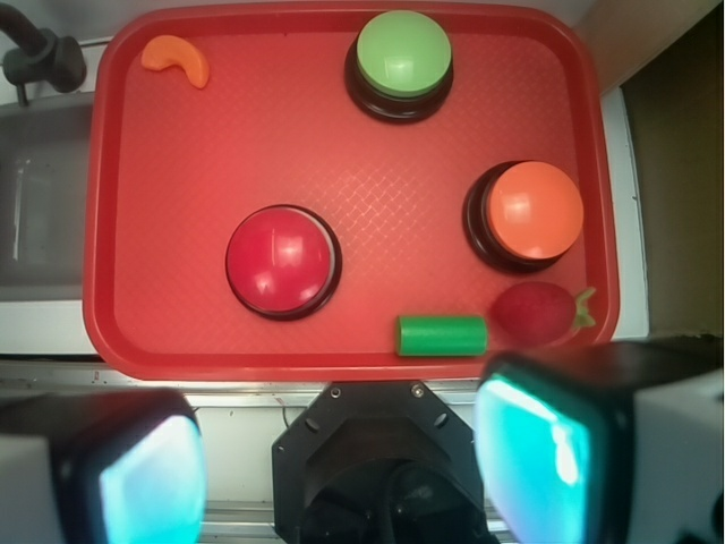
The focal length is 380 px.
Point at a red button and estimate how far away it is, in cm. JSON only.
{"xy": [281, 257], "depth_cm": 25.6}
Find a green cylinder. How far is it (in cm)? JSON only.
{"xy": [441, 333], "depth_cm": 26.0}
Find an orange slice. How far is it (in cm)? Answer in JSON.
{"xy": [175, 58], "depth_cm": 29.0}
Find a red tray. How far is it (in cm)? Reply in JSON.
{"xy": [205, 147], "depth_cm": 29.2}
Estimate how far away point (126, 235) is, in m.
0.29
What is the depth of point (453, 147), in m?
0.30
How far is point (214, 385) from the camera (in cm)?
28.0
